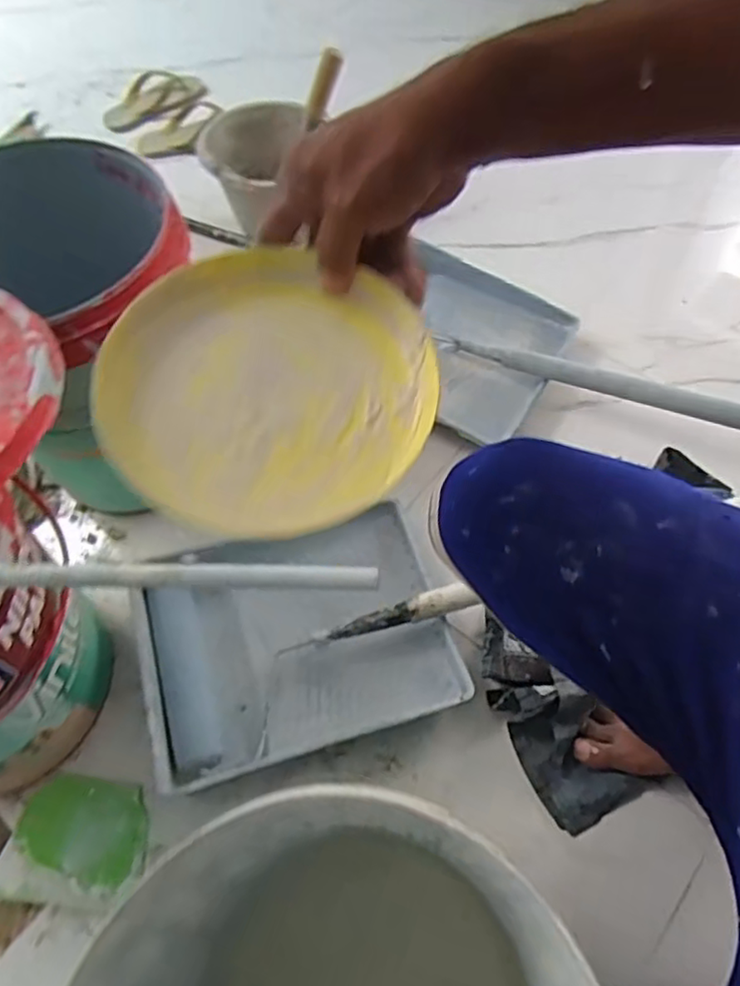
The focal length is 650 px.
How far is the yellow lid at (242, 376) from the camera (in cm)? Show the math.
Edges: (89, 394), (439, 394)
Actual size ≈ 19.0 cm
Size in the image = 439 - 89 = 350 px
Depth = focal length × actual size / size in the image = 650 × 19.0 / 350 = 35.3 cm
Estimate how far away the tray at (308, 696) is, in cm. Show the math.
Edges: (146, 719), (445, 622)
Actual size ≈ 38.2 cm
Size in the image = √((445 - 146)² + (719 - 622)²) = 314 px
Depth = focal length × actual size / size in the image = 650 × 38.2 / 314 = 79.1 cm
